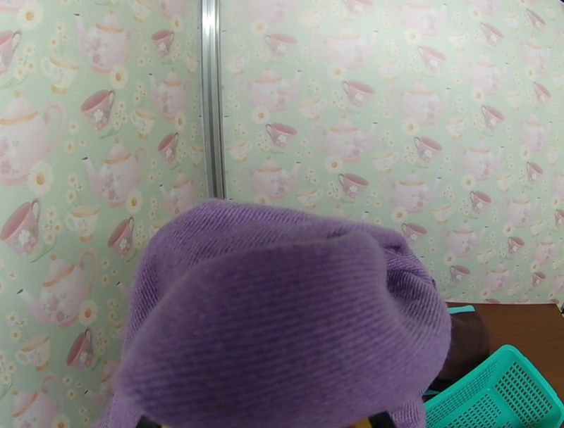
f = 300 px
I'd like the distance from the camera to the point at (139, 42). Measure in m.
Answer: Depth: 0.359 meters.
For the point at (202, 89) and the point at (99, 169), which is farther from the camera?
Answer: I think the point at (202, 89).
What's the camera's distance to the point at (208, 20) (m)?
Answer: About 0.509 meters.
